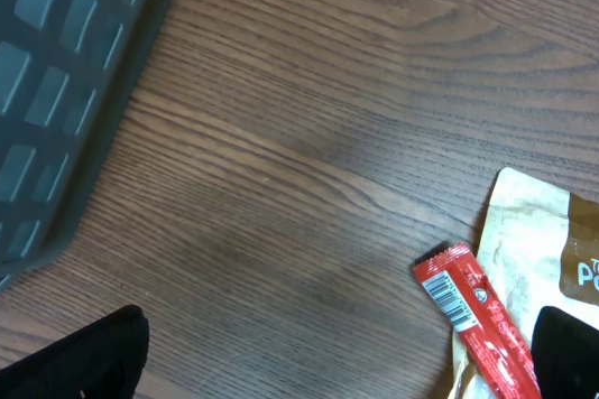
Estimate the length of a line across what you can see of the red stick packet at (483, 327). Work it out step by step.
Real span ≈ 2.9 cm
Edge pixels: (462, 341), (507, 312)
Apparent span = √((507 − 462)² + (341 − 312)²) = 54 px
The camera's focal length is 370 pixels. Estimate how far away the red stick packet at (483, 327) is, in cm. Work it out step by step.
Distance from the camera = focal length × real span / apparent span = 370 × 2.9 / 54 = 19.9 cm
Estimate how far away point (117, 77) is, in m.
0.209
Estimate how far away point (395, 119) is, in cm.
22.6
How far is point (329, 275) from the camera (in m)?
0.221
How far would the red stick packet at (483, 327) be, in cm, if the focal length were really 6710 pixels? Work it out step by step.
Distance from the camera = focal length × real span / apparent span = 6710 × 2.9 / 54 = 360.4 cm
